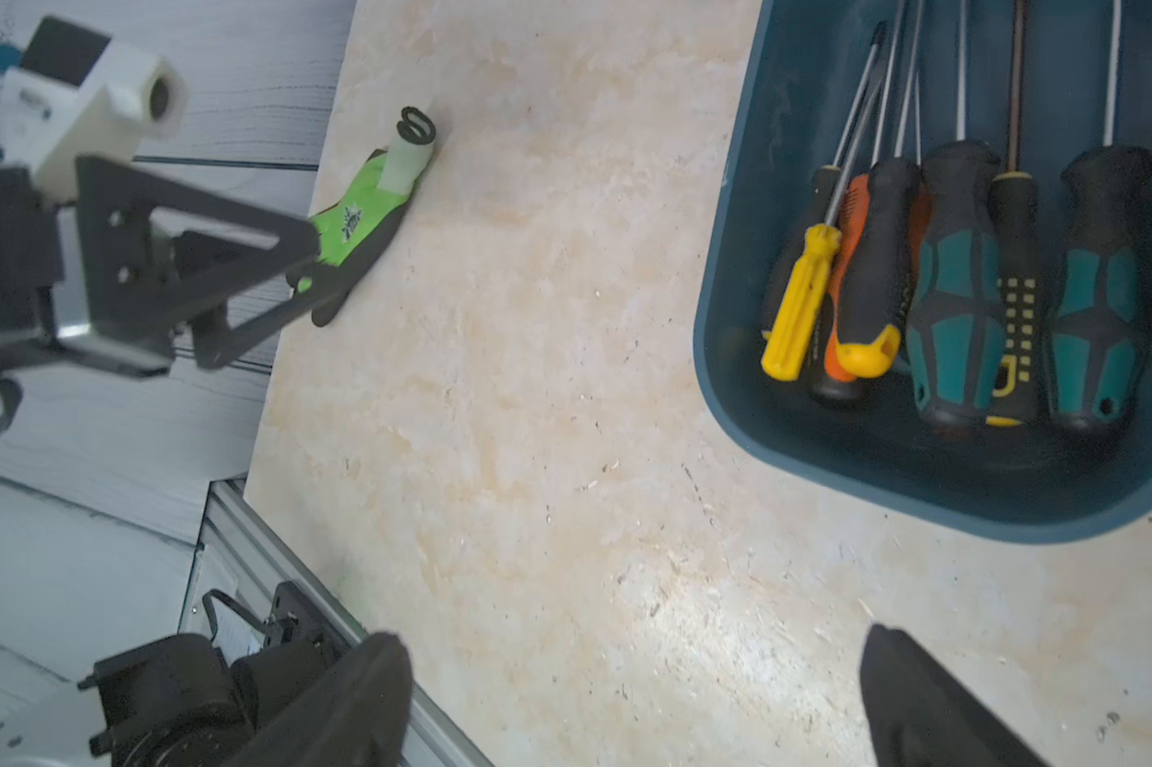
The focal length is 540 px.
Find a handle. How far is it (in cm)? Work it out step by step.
Location: (1098, 337)
Opposite edges: (1089, 433), (1115, 146)
Size in the image = √((1115 − 1089)² + (433 − 146)²) = 288 px
Actual size ≈ 9.8 cm
Depth = focal length × actual size / size in the image = 540 × 9.8 / 288 = 18.4 cm
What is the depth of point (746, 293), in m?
0.259
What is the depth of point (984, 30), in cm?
24.7
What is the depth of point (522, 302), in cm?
39.4
